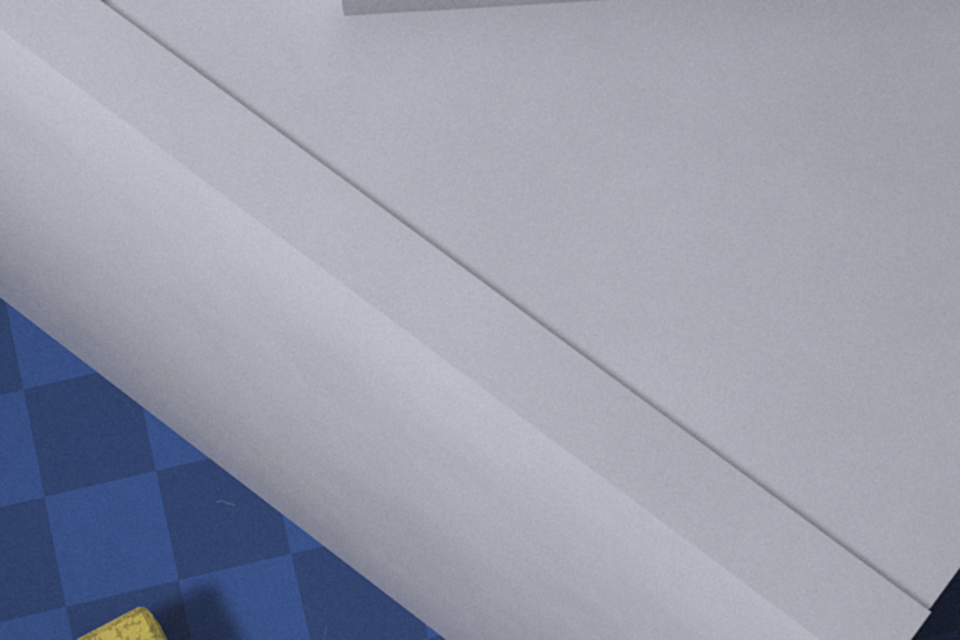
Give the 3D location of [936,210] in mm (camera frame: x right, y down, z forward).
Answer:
(76, -18, 454)

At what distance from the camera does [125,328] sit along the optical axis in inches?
26.75

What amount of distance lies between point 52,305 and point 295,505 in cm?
8.6

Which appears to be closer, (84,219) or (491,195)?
(491,195)

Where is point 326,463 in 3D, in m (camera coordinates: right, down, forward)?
(-0.036, 0.034, 0.642)

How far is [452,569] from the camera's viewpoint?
649 millimetres

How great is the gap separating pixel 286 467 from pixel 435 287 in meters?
0.253

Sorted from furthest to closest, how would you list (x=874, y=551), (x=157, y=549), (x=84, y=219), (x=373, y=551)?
1. (x=157, y=549)
2. (x=373, y=551)
3. (x=84, y=219)
4. (x=874, y=551)

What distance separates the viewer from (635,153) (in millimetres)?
457

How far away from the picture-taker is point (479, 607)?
0.674 m

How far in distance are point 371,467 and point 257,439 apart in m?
0.095

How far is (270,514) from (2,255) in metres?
0.120

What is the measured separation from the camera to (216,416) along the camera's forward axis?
0.705 m

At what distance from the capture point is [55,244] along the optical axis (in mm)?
638

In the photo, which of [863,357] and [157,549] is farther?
[157,549]

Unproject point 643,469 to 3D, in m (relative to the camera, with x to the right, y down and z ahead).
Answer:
(0.027, 0.024, 0.442)

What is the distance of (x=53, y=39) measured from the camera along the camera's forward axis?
463 mm

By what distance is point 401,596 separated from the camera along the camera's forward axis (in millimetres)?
764

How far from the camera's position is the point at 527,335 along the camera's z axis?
448 mm

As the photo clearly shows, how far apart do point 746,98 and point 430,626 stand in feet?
1.140

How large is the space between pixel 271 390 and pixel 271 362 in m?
0.034

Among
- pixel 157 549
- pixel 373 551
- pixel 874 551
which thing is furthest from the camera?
pixel 157 549
